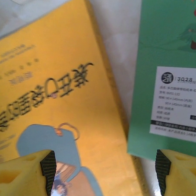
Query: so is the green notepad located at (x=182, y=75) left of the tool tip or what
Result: no
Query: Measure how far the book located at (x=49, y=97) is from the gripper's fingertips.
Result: 2.8 inches
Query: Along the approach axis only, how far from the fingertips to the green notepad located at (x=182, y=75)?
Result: 1.0 inches
